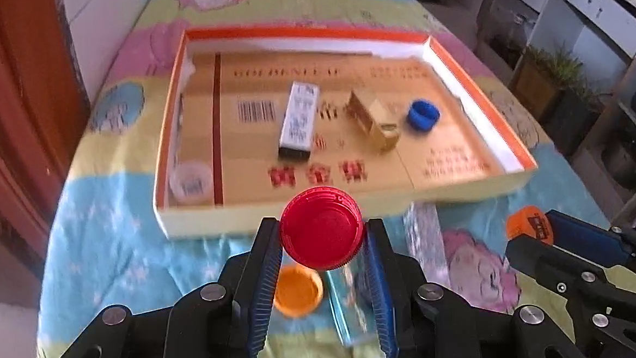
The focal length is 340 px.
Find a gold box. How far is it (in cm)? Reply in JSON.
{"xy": [375, 119], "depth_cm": 28.0}
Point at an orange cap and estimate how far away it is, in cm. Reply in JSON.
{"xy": [297, 291], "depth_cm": 18.1}
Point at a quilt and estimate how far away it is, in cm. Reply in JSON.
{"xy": [114, 236], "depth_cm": 18.5}
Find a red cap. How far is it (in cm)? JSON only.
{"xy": [322, 228], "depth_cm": 11.9}
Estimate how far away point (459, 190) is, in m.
0.235
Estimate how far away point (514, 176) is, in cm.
24.9
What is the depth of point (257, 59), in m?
0.355
